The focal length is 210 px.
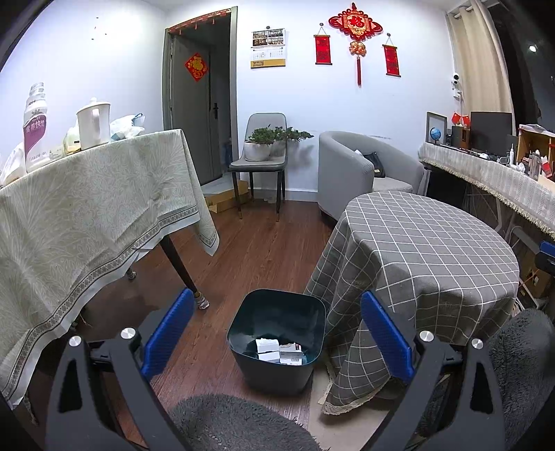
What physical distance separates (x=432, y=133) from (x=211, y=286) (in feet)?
6.87

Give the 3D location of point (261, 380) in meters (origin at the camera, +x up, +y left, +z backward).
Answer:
(-0.393, 0.038, -0.456)

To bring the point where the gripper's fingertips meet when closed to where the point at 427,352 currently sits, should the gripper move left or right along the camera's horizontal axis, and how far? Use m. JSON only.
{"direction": "right", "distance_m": 0.059}

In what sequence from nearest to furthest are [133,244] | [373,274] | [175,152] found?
[373,274] → [133,244] → [175,152]

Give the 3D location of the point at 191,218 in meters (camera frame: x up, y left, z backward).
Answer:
(0.035, 0.250, -0.595)

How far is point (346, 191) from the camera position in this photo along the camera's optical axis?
1211 mm

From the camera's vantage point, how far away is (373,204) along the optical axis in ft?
1.67

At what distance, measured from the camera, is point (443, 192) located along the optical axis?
1.41 metres

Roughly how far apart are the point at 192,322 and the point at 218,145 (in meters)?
2.53

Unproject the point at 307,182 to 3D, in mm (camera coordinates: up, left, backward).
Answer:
(439, -289, -1927)

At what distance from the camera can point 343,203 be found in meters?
1.26

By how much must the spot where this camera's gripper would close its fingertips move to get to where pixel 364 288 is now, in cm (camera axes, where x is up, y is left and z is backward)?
(-7.8, -17.2, -24.6)

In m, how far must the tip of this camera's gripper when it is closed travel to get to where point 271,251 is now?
1.13

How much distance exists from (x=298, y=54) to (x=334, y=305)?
6.340ft

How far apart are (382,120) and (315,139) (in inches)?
25.31

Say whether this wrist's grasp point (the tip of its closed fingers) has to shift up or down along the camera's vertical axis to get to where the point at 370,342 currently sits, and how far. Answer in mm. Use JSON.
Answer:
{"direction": "down", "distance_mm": 156}

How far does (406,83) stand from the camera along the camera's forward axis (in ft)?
4.22

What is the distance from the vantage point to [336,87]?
1468mm

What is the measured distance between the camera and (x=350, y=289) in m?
0.40

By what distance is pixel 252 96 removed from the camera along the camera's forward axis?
164.0cm

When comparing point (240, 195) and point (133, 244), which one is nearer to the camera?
point (133, 244)

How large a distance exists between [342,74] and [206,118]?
1.78 meters

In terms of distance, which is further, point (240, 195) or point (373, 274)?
point (240, 195)

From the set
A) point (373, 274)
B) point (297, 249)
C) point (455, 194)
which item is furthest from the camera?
point (455, 194)

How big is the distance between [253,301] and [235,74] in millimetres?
1926

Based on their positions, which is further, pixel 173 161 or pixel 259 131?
pixel 259 131

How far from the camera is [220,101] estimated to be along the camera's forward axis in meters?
2.50
